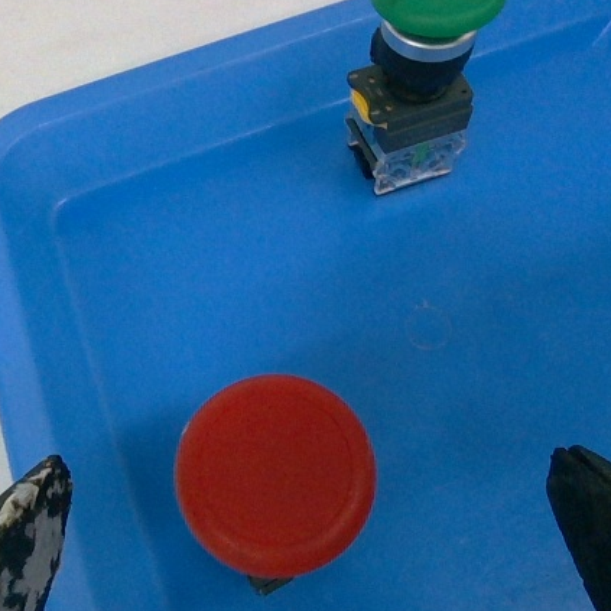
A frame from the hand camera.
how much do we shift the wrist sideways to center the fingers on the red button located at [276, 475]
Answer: Left: 0.006 metres
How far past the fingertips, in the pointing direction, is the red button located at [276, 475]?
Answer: 0.007 metres
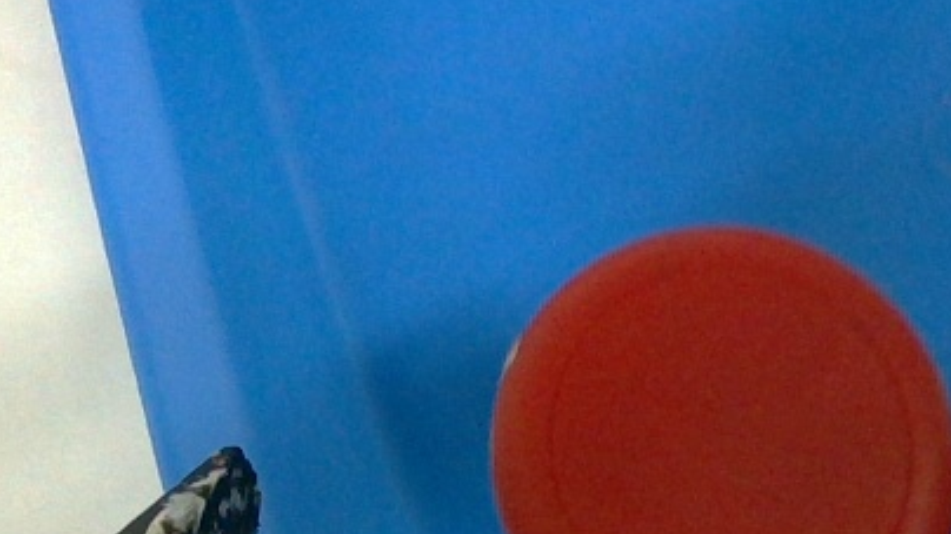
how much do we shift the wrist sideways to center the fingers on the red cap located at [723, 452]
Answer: Right: 0.004 metres
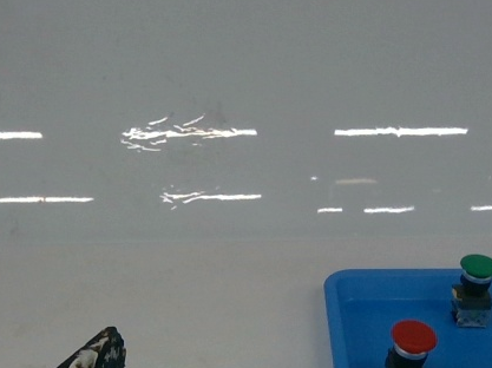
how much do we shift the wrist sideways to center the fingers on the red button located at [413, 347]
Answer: Right: 0.098 metres
